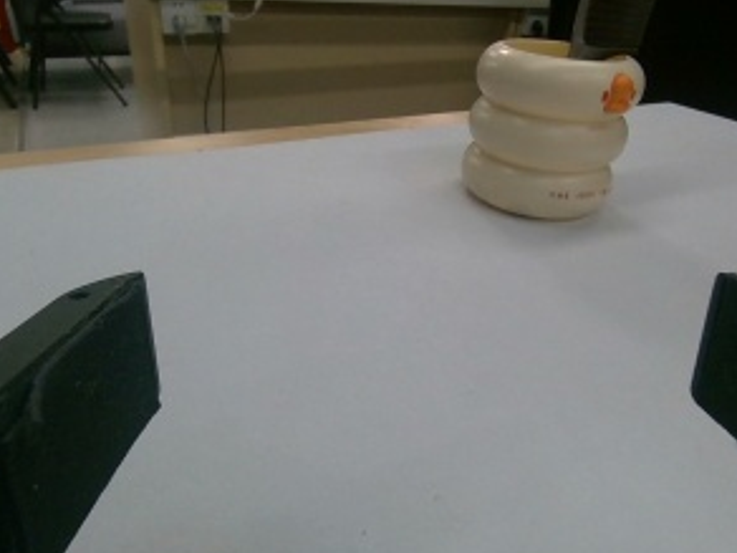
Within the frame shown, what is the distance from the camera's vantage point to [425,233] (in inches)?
13.09

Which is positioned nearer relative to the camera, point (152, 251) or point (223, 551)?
point (223, 551)

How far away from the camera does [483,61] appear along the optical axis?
0.35 m

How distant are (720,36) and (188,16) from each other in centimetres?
120.6

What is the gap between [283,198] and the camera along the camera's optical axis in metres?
0.36

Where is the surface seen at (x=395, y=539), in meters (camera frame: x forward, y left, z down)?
(0.161, -0.008, 0.078)

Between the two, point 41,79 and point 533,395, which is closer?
point 533,395

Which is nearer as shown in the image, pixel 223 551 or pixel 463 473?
pixel 223 551

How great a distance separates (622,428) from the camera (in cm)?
20.5

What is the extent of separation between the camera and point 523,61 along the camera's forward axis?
0.32 m

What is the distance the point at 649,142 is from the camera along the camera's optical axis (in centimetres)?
53.4

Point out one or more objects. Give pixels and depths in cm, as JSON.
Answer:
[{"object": "cream ribbed holder", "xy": [548, 130], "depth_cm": 32.9}, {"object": "pale wooden counter", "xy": [336, 41], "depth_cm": 160.4}]

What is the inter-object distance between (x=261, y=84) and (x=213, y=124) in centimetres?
18.1

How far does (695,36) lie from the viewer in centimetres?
101.4

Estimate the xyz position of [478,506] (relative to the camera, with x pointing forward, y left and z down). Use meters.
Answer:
(0.172, -0.035, 0.073)

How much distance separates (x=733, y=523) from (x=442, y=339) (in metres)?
0.12

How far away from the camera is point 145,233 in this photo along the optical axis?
0.31 meters

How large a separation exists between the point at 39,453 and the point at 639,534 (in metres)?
0.17
